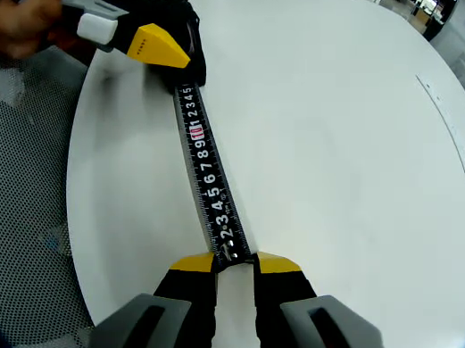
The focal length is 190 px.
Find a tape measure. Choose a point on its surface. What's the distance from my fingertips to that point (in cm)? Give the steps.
Where the fingertips would meet: at (236, 251), depth ~ 12.5 cm
Tape measure: at (221, 226), depth ~ 12.1 cm
Ahead = object depth - fingertip depth = 12.1 - 12.5 = -0.4 cm
Right of the fingertips ~ -1.0 cm
Down from the fingertips ~ -2.1 cm
Straight-line distance = sqrt(ahead**2 + right**2 + down**2) = sqrt((-0.4)**2 + (-1.0)**2 + (-2.1)**2) = 2.4 cm
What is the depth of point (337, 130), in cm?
16.0
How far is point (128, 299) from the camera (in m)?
0.110
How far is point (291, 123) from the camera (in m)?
0.163
